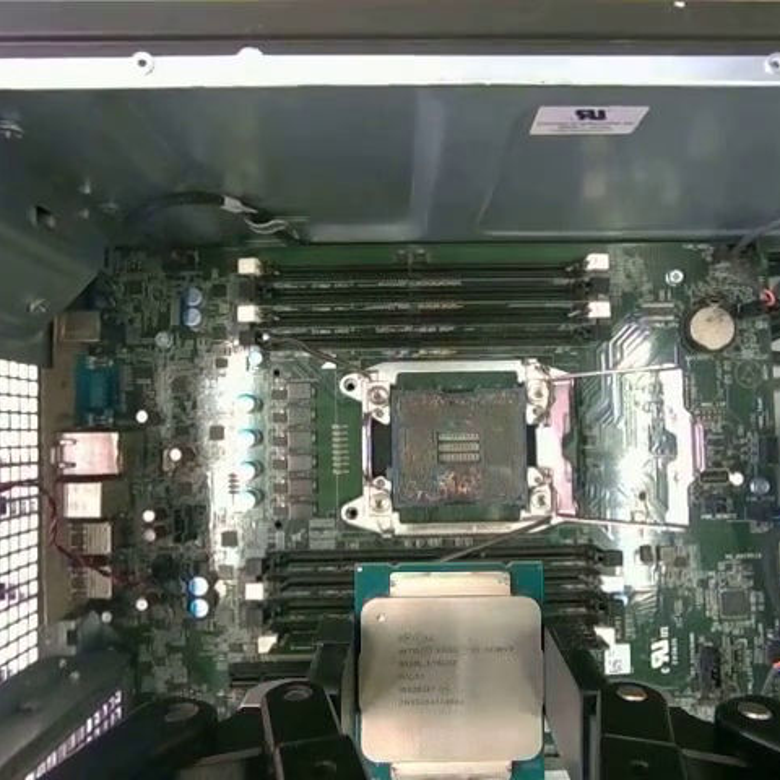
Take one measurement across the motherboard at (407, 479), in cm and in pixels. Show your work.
True span ≈ 30.5 cm
Edge pixels: (64, 479), (774, 479)
Apparent span = 774 − 64 = 710 px
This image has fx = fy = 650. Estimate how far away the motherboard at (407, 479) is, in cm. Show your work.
Depth = focal length × true span / apparent span = 650 × 30.5 / 710 = 27.9 cm
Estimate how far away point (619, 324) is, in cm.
29.1
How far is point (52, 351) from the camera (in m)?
0.256
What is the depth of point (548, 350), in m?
0.289
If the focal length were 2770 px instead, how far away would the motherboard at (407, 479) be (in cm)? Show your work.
Depth = focal length × true span / apparent span = 2770 × 30.5 / 710 = 119.0 cm
